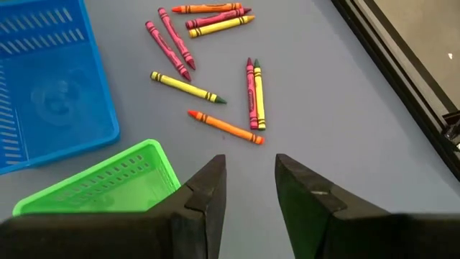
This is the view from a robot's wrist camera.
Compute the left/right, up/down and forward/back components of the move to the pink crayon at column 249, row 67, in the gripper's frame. right 1.4 centimetres; up 2.5 centimetres; forward 19.8 centimetres
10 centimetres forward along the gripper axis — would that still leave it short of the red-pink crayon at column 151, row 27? yes
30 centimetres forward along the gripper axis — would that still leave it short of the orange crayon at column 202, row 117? no
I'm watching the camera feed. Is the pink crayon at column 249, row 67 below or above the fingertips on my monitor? above
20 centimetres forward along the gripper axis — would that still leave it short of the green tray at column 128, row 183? no
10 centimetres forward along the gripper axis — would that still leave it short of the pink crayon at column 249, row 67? yes
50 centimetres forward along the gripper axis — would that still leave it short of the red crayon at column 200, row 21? no
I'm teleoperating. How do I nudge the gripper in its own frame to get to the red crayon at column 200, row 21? left 4.8 centimetres; up 7.9 centimetres; forward 22.5 centimetres
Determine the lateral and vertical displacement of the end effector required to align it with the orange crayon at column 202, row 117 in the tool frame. left 4.1 centimetres; down 2.4 centimetres
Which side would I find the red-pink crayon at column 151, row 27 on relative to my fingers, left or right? left
